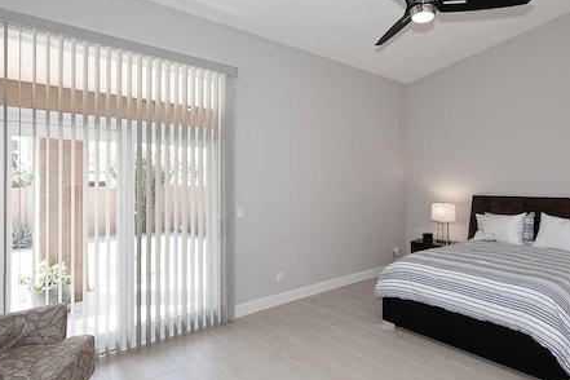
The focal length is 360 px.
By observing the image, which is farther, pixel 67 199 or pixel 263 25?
pixel 263 25

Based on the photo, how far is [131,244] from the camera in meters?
3.33

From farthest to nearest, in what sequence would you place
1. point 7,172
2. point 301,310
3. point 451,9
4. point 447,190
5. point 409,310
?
point 447,190, point 301,310, point 409,310, point 7,172, point 451,9

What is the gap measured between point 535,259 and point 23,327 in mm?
4185

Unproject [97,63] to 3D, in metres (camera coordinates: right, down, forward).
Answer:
(-1.50, -1.04, 3.11)

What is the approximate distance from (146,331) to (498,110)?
501 cm

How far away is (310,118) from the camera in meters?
4.57

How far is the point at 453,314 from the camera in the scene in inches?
118

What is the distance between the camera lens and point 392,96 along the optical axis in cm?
561

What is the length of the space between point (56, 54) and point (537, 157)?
17.3ft

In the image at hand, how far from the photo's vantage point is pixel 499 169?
15.4ft

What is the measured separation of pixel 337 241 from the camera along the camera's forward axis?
4.95 meters

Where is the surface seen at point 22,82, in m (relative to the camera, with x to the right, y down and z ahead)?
(-1.91, -0.81, 2.89)

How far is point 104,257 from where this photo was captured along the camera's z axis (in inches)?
126

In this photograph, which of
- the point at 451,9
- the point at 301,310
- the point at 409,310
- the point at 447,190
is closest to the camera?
the point at 451,9

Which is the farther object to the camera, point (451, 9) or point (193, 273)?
point (193, 273)

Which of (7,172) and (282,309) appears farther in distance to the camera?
(282,309)

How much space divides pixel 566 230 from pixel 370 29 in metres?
3.22

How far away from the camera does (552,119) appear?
4144 mm

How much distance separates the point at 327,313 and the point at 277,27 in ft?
10.6

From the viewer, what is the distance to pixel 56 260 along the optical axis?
9.89 feet

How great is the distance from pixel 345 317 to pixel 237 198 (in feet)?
5.74

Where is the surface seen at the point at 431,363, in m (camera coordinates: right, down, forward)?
(1.21, 1.42, 2.84)
